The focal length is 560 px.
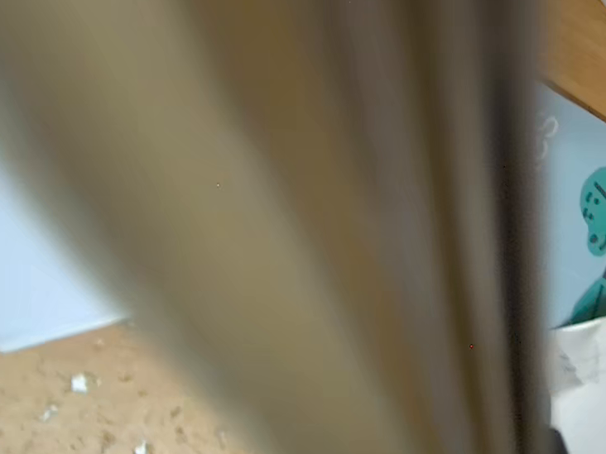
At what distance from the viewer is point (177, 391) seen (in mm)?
269

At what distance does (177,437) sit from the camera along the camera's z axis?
271 mm

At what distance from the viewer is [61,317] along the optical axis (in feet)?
0.839

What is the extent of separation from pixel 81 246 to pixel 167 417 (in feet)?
0.245

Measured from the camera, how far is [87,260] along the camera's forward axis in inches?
9.81

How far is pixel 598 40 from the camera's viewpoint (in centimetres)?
26.0

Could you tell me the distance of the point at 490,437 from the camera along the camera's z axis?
4.42 inches

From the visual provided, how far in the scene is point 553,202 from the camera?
26.9 centimetres

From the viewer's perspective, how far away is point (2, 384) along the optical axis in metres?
0.261

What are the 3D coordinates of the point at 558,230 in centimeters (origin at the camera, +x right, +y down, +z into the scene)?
(13.2, 0.3, 27.2)

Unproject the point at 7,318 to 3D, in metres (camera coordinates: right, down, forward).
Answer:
(-0.100, 0.028, 0.254)

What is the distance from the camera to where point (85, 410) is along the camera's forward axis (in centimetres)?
26.6

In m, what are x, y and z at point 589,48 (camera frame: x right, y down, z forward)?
(0.149, -0.088, 0.260)
